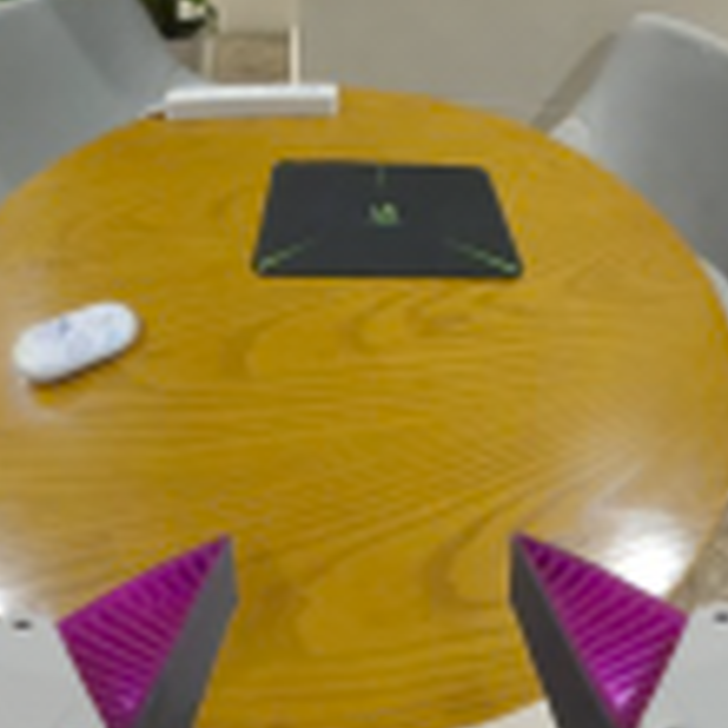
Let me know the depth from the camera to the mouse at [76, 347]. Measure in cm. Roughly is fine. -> 41 cm
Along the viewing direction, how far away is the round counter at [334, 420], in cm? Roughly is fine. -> 40 cm
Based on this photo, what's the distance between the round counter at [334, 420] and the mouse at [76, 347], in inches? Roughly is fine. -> 8 in
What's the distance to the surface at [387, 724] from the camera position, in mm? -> 266 mm
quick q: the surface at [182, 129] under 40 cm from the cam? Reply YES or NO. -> NO
